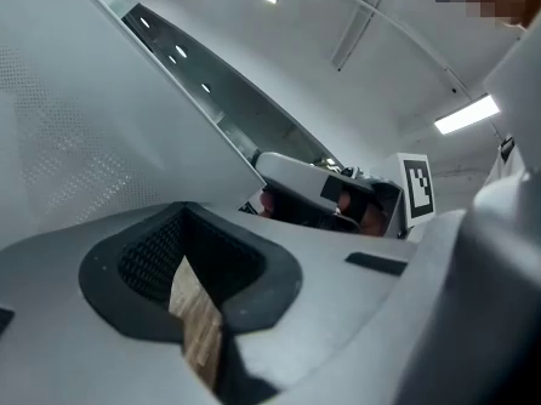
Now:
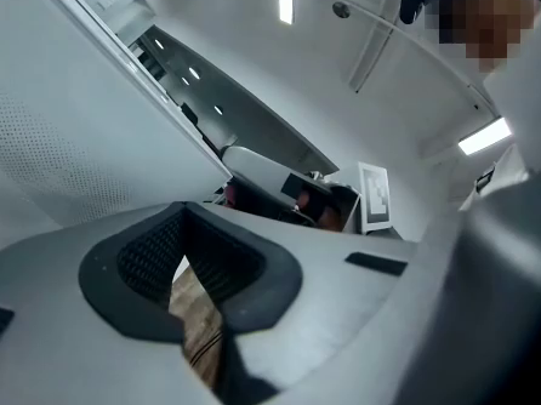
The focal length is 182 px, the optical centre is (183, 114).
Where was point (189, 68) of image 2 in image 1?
[176, 46]
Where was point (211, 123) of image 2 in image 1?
[200, 101]
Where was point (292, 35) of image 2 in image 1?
[277, 15]
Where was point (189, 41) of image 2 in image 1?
[175, 20]
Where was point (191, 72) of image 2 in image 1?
[177, 50]
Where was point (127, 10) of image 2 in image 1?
out of view
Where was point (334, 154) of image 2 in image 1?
[317, 130]
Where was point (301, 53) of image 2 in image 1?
[285, 32]
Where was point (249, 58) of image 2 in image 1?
[234, 37]
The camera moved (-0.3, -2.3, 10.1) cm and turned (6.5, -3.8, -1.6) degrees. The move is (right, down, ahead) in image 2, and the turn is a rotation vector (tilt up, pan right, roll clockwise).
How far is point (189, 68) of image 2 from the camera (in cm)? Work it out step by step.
Same point in image 1: (176, 46)
Lens distortion: small
Corrected for the turn = (176, 46) rotated by (-6.5, 3.8, 1.6) degrees = (190, 69)
Shift in x = 190 - 189 = 1 px, too small to triangulate
Estimated depth: about 571.2 cm
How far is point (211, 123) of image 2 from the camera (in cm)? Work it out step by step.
Same point in image 1: (200, 101)
Lens distortion: small
Corrected for the turn = (200, 101) rotated by (-6.5, 3.8, 1.6) degrees = (212, 122)
Shift in x = 212 - 211 = 1 px, too small to triangulate
Estimated depth: about 548.3 cm
